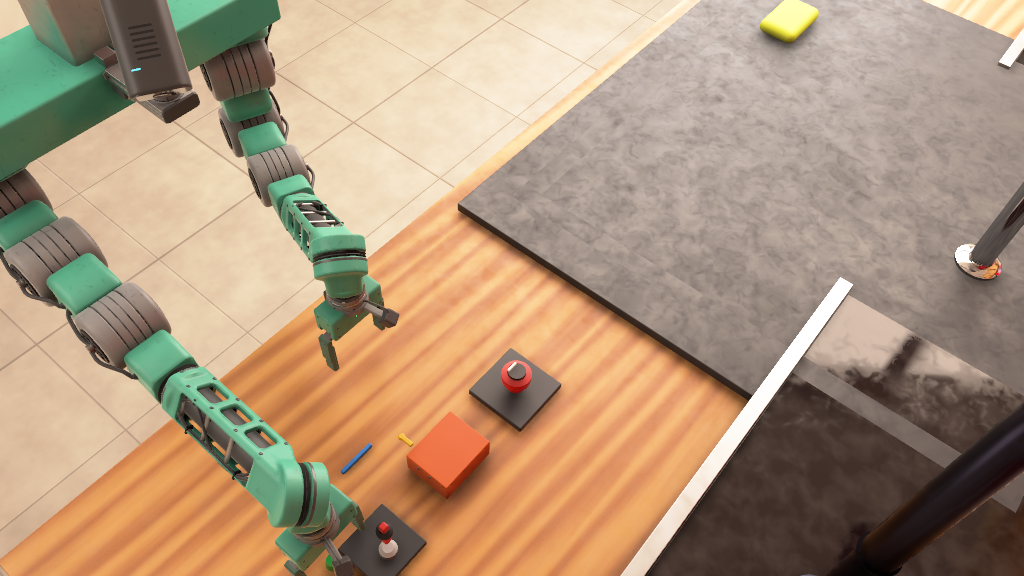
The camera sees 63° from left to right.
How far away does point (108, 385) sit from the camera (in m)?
2.50

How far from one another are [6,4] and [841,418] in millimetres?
3105

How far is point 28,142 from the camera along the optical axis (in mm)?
1204

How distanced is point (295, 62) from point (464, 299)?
2.19 meters

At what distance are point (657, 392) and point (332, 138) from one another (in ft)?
6.71

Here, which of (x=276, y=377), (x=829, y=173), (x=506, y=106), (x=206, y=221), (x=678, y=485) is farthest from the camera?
(x=506, y=106)

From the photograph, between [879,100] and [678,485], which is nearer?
[678,485]

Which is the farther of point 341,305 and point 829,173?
point 829,173

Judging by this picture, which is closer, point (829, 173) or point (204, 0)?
point (204, 0)

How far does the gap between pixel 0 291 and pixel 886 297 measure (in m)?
2.60

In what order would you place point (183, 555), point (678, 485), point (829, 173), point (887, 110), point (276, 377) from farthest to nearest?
point (887, 110)
point (829, 173)
point (276, 377)
point (678, 485)
point (183, 555)

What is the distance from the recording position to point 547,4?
3.74 meters

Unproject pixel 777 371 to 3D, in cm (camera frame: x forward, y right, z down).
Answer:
(152.2, 48.5, 15.3)

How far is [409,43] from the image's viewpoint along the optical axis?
3533 mm

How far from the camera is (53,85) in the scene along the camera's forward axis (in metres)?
1.21

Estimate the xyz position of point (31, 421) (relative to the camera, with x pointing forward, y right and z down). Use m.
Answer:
(2.414, -1.393, 0.387)

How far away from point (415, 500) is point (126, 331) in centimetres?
52.3

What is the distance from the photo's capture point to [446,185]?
304.6cm

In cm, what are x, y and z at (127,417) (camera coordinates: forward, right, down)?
(243.4, -112.4, 37.9)

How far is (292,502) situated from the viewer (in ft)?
3.45

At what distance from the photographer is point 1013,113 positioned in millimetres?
2002

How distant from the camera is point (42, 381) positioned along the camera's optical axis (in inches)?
98.18

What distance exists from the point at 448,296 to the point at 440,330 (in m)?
0.08
